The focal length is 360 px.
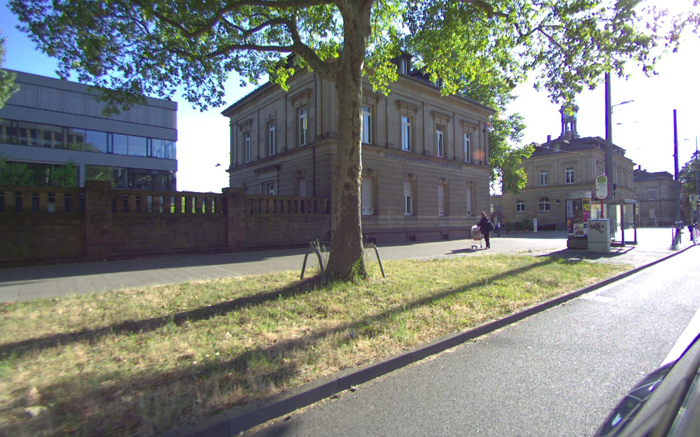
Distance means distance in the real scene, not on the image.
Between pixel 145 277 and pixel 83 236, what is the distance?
483 cm

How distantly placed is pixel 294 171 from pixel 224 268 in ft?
37.1

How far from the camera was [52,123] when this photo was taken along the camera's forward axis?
37547 mm

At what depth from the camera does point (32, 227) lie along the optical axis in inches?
427

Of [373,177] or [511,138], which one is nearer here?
[373,177]

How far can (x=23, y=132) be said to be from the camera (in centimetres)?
4063

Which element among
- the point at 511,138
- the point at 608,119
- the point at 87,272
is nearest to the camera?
the point at 87,272

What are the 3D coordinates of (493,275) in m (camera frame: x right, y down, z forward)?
(3.56, 1.35, 9.10)

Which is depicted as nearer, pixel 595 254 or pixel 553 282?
pixel 553 282

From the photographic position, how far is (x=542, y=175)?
51786 mm

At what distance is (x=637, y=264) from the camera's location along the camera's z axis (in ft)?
37.1

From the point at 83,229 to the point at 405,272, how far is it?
34.1ft

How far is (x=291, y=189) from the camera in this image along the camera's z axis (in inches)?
826

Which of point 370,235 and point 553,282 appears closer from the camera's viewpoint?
point 553,282

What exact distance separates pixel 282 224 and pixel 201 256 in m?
4.15

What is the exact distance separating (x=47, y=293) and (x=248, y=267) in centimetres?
455

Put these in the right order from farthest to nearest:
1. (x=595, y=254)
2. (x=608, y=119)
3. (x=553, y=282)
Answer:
(x=608, y=119) > (x=595, y=254) > (x=553, y=282)

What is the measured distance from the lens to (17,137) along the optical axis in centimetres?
3591

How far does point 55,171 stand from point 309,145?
3410 cm

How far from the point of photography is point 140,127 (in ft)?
141

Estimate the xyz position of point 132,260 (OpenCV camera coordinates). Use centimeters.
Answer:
(-719, 134, 1192)

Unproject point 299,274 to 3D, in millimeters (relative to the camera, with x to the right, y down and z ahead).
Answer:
(-1268, 1354, 9094)

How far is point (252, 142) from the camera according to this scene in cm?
2523
